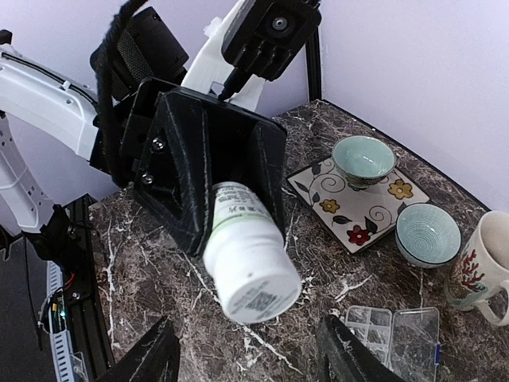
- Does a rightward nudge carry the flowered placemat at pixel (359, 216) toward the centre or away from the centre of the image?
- away from the centre
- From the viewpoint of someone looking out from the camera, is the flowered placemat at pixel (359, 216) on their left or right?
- right
